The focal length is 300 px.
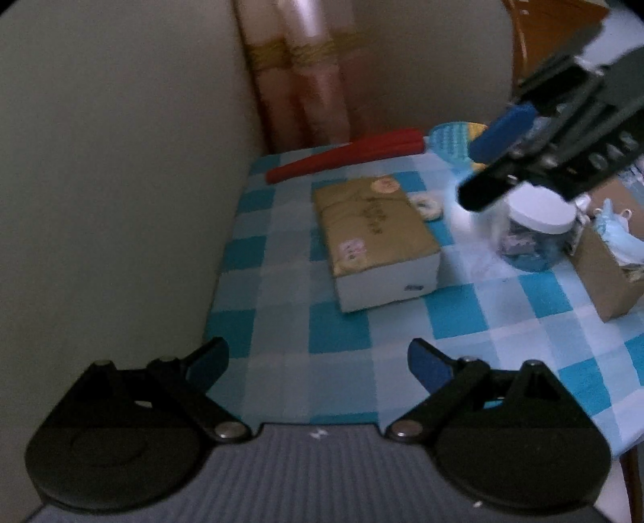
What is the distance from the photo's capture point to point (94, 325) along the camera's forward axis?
0.140m

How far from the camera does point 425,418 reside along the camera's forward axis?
6.1 cm

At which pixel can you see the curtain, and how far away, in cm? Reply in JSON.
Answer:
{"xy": [298, 73], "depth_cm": 48.5}

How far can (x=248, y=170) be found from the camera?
1.630 feet

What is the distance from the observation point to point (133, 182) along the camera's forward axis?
0.623 ft

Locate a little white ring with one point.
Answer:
(429, 207)

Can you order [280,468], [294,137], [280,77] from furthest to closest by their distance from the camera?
[294,137]
[280,77]
[280,468]

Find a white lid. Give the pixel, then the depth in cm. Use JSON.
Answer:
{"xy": [535, 225], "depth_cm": 22.6}

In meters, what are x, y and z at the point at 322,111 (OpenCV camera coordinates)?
(0.007, -0.308, 0.526)

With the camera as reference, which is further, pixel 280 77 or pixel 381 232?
pixel 280 77

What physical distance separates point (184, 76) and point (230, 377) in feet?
1.058

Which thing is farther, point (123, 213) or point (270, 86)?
point (270, 86)

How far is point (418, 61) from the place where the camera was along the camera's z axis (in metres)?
0.891

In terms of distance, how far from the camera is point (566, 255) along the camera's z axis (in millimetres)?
268

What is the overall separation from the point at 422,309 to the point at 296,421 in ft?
0.487

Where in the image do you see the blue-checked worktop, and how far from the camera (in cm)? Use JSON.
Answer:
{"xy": [463, 322], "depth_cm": 24.6}

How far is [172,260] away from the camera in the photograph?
0.243 m

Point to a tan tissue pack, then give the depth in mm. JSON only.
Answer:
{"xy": [374, 237], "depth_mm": 251}

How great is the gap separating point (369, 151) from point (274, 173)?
157 millimetres

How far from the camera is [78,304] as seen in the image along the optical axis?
0.424 ft

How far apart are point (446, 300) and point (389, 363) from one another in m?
0.085

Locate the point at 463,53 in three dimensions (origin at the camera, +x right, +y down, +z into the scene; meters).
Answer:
(0.557, -0.837, 0.830)

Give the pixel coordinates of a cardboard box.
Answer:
(604, 278)
